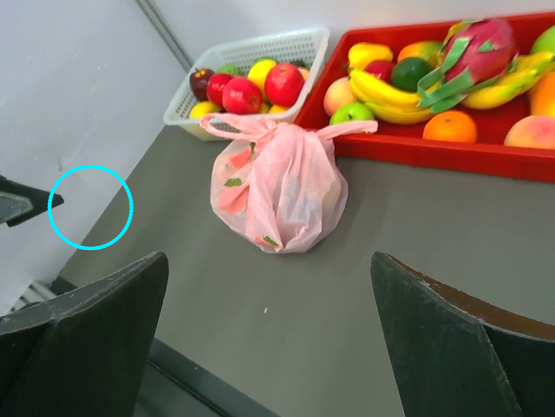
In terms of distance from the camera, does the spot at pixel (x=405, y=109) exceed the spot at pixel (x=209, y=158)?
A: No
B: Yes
A: No

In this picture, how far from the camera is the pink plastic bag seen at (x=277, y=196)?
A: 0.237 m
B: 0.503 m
B: 0.503 m

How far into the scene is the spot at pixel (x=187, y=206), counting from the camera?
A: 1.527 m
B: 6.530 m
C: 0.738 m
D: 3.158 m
C: 0.738 m

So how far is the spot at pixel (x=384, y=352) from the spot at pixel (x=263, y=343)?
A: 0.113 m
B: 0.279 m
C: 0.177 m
C: 0.177 m

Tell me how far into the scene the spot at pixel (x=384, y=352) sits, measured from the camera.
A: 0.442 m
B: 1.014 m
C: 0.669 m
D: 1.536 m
A: 0.442 m

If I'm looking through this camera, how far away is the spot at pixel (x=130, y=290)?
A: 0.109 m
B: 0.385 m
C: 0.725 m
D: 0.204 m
A: 0.109 m

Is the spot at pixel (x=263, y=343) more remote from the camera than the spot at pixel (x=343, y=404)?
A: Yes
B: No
A: Yes

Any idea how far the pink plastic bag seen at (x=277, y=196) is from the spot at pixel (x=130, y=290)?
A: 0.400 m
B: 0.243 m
A: 0.400 m

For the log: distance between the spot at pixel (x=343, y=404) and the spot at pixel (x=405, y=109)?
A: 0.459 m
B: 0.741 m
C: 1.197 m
A: 0.459 m

